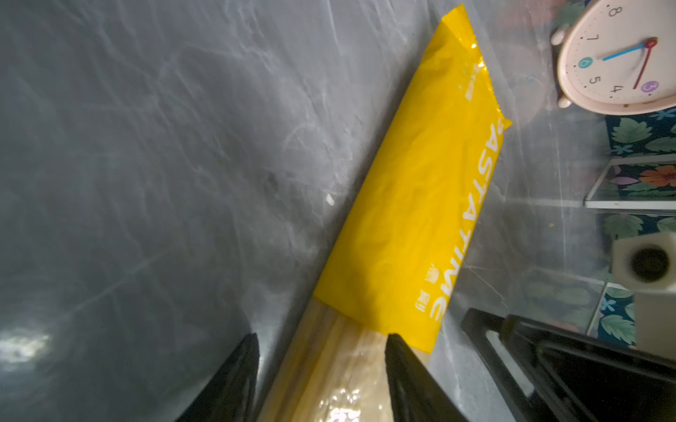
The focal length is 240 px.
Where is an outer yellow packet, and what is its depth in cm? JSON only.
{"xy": [388, 277], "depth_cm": 10.7}
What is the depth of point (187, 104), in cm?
8.0
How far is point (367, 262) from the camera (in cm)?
10.6
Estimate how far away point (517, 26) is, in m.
0.209
